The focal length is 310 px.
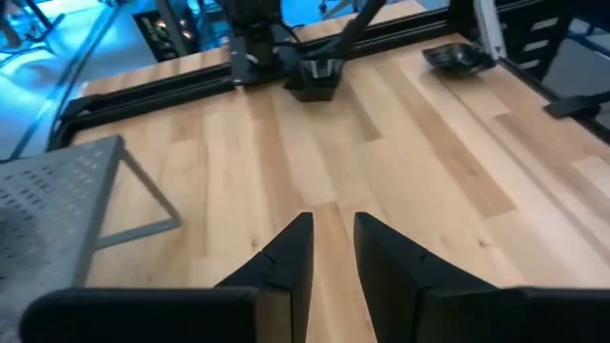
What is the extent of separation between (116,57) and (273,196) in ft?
10.620

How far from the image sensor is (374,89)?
49.5 centimetres

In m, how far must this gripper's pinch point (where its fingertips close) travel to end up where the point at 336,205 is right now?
0.250

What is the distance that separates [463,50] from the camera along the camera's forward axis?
484 millimetres

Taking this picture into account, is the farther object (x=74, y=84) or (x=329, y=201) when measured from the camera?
(x=74, y=84)

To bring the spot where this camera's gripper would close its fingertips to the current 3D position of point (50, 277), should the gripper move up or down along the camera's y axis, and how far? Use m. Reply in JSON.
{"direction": "down", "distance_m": 0.045}

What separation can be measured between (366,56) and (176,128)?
357 mm

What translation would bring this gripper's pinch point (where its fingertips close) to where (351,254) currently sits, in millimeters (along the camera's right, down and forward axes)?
(35, 63, 206)

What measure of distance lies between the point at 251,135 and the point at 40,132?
259.9cm

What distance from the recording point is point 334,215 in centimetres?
34.9

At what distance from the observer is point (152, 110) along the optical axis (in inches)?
21.81

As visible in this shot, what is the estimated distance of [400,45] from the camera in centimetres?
56.4

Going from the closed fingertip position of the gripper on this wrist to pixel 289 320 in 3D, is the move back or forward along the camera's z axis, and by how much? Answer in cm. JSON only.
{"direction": "back", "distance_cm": 5.4}

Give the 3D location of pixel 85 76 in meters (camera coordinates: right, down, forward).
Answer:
(-1.970, -0.869, 2.715)

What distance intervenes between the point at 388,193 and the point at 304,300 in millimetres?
296

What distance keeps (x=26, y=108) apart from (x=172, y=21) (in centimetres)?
175.8

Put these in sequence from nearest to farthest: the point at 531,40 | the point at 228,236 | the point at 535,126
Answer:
the point at 228,236 → the point at 535,126 → the point at 531,40

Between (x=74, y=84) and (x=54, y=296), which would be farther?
(x=74, y=84)

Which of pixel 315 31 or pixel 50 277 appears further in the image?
pixel 315 31

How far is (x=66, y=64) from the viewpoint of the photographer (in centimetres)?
300.1

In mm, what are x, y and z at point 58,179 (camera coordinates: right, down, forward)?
(-206, 4, 253)

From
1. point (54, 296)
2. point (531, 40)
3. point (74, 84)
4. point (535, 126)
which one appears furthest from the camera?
point (74, 84)

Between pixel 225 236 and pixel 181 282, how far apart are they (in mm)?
65

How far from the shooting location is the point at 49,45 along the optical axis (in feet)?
10.922

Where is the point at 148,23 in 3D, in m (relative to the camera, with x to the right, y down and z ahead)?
(-1.090, -1.038, 2.099)

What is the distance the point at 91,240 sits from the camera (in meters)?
0.211

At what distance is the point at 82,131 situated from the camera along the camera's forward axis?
0.548m
